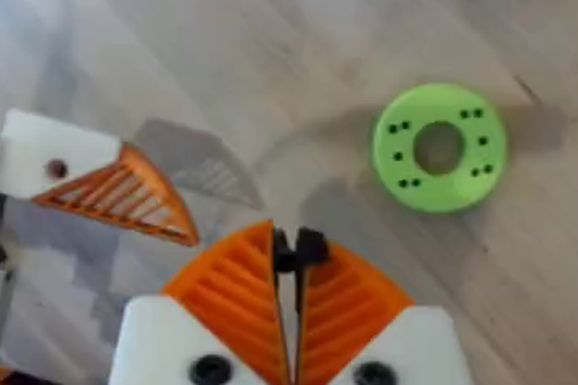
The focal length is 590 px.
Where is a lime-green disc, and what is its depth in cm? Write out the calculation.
Pixel: (432, 103)
Opposite edges: (372, 148), (506, 148)
Size in the image = 506 - 372 = 134 px
True size: about 8.9 cm
Distance = focal length * true size / size in the image = 590 * 8.9 / 134 = 39.2 cm
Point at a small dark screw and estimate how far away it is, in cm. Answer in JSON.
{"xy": [211, 371], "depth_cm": 13.7}
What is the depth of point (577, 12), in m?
0.395
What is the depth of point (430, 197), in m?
0.405
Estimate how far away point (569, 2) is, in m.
0.394
